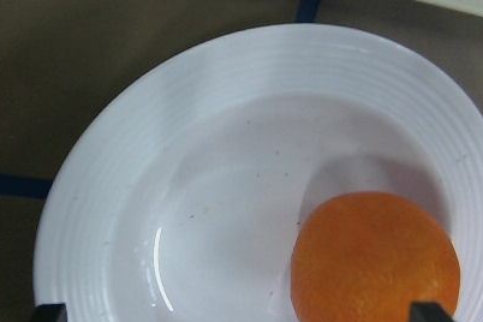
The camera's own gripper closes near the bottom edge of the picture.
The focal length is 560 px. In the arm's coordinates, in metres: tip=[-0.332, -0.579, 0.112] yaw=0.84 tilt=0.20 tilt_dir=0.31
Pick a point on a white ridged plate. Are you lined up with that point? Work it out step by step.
White ridged plate: at (179, 200)
Where the gripper would land: (181, 200)
Error right in the picture ≈ 0.000 m
Error up in the picture ≈ 0.000 m
Picture right, in the arm's axes = (cos(yaw), sin(yaw)) = (cos(0.84), sin(0.84)) = (0.667, 0.745)
Picture up, in the arm's axes = (-sin(yaw), cos(yaw)) = (-0.745, 0.667)
Move = error right × picture right + error up × picture up = 0.000 × (0.667, 0.745) + 0.000 × (-0.745, 0.667) = (0.000, 0.000) m
Target = tip + move = (-0.332, -0.579) + (0.000, 0.000) = (-0.332, -0.579) m
Length of the move = √(0.000² + 0.000²) = 0.000 m
Lined up (within 0.02 m)? 0.000 < 0.02, so yes
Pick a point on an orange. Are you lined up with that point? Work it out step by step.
Orange: at (371, 254)
Where the gripper would land: (181, 200)
Error right in the picture ≈ 0.068 m
Error up in the picture ≈ -0.010 m
Picture right, in the arm's axes = (cos(yaw), sin(yaw)) = (cos(0.84), sin(0.84)) = (0.667, 0.745)
Picture up, in the arm's axes = (-sin(yaw), cos(yaw)) = (-0.745, 0.667)
Move = error right × picture right + error up × picture up = 0.068 × (0.667, 0.745) + (-0.010) × (-0.745, 0.667) = (0.053, 0.044) m
Target = tip + move = (-0.332, -0.579) + (0.053, 0.044) = (-0.279, -0.535) m
Length of the move = √(0.053² + 0.044²) = 0.069 m
Lined up (within 0.02 m)? 0.069 ≥ 0.02, so no
